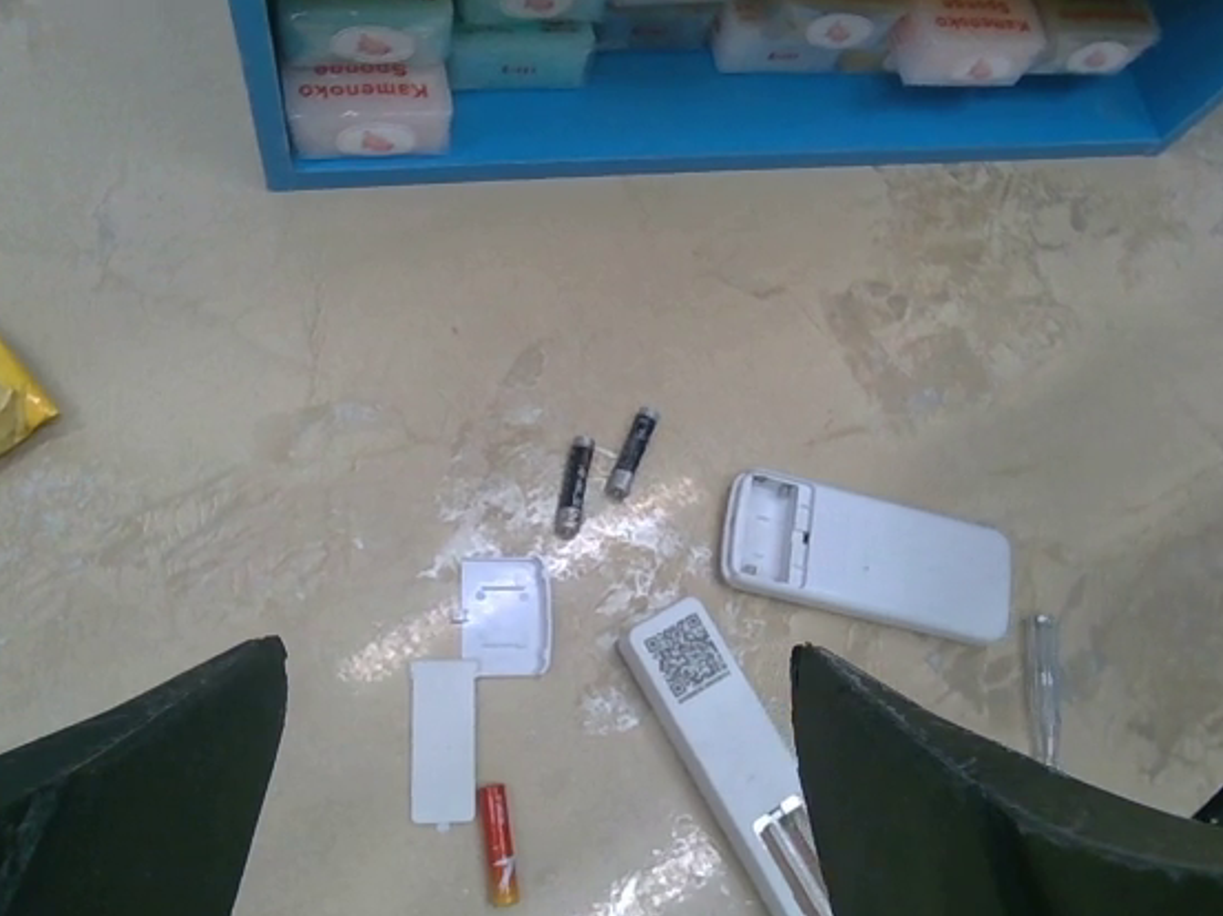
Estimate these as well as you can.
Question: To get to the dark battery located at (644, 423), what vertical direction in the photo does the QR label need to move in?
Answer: up

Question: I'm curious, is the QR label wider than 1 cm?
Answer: yes

